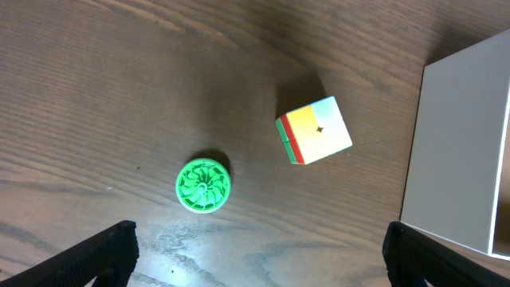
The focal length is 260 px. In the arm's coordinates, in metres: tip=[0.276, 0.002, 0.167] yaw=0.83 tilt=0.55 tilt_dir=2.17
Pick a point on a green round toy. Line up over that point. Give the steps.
Green round toy: at (202, 182)
Where the gripper would land: (231, 189)
Offset right in the picture ≈ -0.028 m
Offset up in the picture ≈ 0.008 m
Picture right, in the arm's axes = (cos(yaw), sin(yaw)) = (cos(0.83), sin(0.83)) = (0.675, 0.738)
Picture up, in the arm's axes = (-sin(yaw), cos(yaw)) = (-0.738, 0.675)
Move = offset right · picture right + offset up · picture up = -0.028 · (0.675, 0.738) + 0.008 · (-0.738, 0.675) = (-0.025, -0.015) m
Target = tip + move = (0.276, 0.002) + (-0.025, -0.015) = (0.251, -0.013) m
Length of the move = √((-0.025)² + (-0.015)²) = 0.029 m
Lined up before moving (within 0.02 m)? 0.029 ≥ 0.02, so no
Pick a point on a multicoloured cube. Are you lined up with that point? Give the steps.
Multicoloured cube: at (312, 130)
Where the gripper would land: (231, 189)
Offset right in the picture ≈ 0.069 m
Offset up in the picture ≈ 0.058 m
Picture right, in the arm's axes = (cos(yaw), sin(yaw)) = (cos(0.83), sin(0.83)) = (0.675, 0.738)
Picture up, in the arm's axes = (-sin(yaw), cos(yaw)) = (-0.738, 0.675)
Move = offset right · picture right + offset up · picture up = 0.069 · (0.675, 0.738) + 0.058 · (-0.738, 0.675) = (0.004, 0.090) m
Target = tip + move = (0.276, 0.002) + (0.004, 0.090) = (0.280, 0.092) m
Length of the move = √(0.004² + 0.090²) = 0.090 m
Lined up (within 0.02 m)? 0.090 ≥ 0.02, so no
